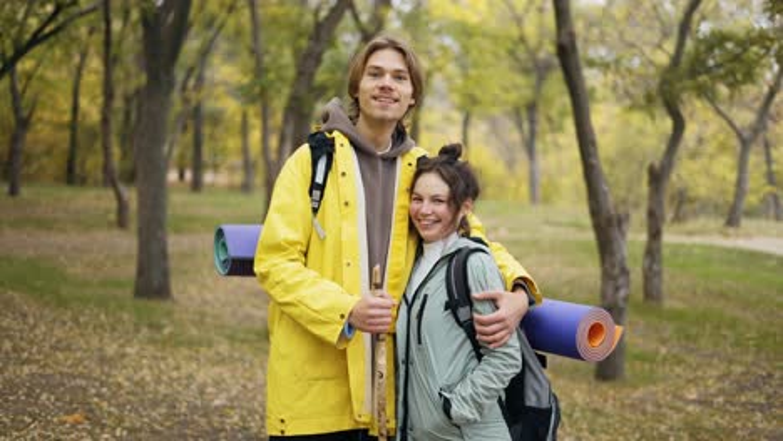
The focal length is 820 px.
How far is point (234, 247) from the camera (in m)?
3.182
